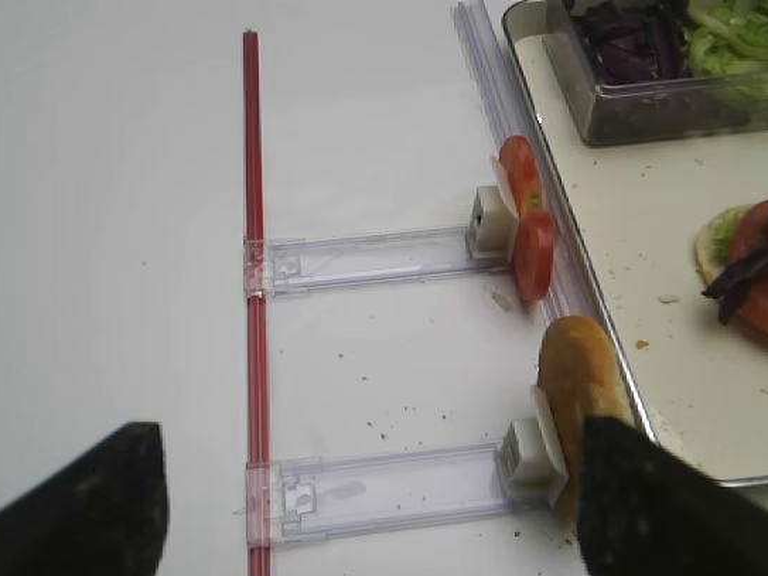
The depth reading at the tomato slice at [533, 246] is 34.8 cm.
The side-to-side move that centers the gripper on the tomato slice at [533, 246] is 8.5 cm to the right.
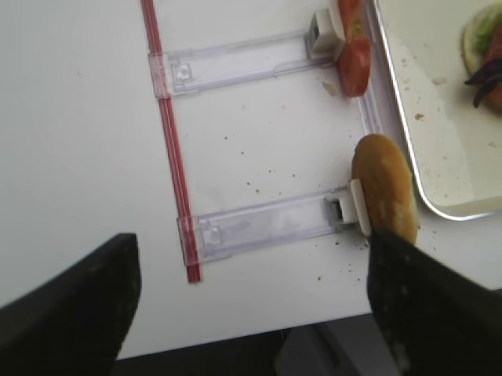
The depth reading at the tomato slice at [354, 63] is 27.5 cm.
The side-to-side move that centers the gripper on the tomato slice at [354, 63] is 7.4 cm to the right.
